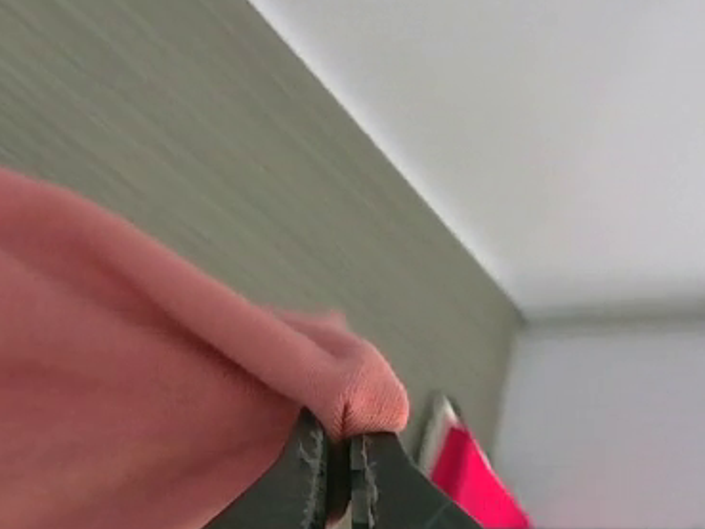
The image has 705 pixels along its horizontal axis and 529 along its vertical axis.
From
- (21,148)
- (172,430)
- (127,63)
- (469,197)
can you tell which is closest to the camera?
(172,430)

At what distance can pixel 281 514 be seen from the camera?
0.085 meters

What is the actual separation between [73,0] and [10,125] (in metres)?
0.121

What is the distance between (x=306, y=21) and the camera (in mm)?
766

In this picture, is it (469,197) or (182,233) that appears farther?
(469,197)

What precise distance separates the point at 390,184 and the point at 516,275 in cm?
29.6

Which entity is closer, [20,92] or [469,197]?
[20,92]

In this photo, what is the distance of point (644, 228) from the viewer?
0.932m

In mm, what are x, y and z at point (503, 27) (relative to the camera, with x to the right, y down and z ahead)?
(141, -220, 716)

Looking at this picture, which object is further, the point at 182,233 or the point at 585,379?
the point at 585,379

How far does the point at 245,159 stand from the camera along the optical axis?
722mm

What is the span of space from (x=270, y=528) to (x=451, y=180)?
0.877m

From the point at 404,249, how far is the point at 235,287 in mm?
286

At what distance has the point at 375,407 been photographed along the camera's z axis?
0.134 metres

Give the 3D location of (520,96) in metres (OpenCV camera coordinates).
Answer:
(0.174, -0.173, 0.789)

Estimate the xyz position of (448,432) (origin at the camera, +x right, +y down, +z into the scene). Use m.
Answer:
(0.112, 0.198, 0.870)

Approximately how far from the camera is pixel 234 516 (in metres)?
0.085

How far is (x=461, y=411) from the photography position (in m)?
0.991

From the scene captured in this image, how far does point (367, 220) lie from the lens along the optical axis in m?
0.868

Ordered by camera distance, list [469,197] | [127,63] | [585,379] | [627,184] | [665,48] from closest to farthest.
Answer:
[127,63] < [665,48] < [627,184] < [469,197] < [585,379]

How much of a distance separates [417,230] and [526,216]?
5.70 inches

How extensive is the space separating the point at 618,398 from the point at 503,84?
48.5cm

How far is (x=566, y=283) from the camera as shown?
1.090 meters
